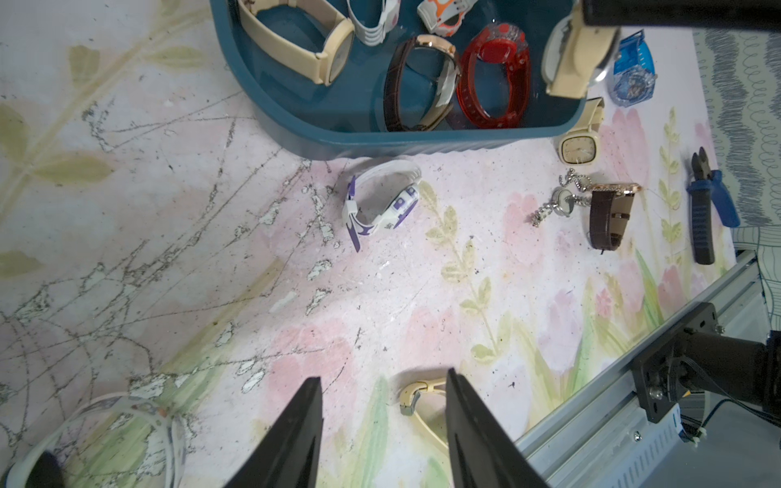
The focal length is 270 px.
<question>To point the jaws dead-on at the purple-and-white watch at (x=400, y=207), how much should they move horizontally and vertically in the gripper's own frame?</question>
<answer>10 mm right, 25 mm up</answer>
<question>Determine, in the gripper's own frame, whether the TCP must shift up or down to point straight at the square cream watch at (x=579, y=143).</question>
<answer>Up</answer>
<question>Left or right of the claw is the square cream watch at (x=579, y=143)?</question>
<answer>Right</answer>
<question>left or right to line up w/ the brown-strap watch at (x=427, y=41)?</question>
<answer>Right</answer>
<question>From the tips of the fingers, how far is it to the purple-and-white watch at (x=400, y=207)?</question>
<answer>107 mm</answer>
